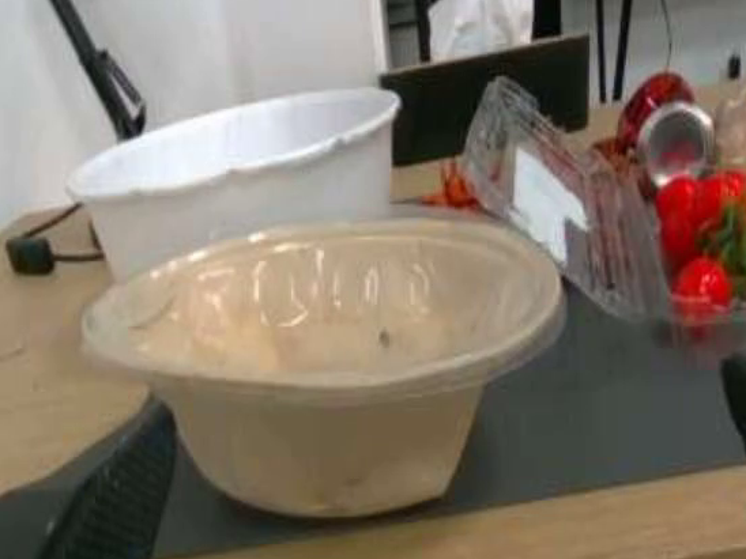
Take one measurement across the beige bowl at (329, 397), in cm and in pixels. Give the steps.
Actual span ≈ 12.6 cm
Edge pixels: (315, 226), (340, 516)
Span in pixels = √((340 - 315)² + (516 - 226)²) = 291 px
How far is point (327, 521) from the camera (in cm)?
25.9
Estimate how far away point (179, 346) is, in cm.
29.6
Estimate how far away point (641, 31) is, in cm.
264.3
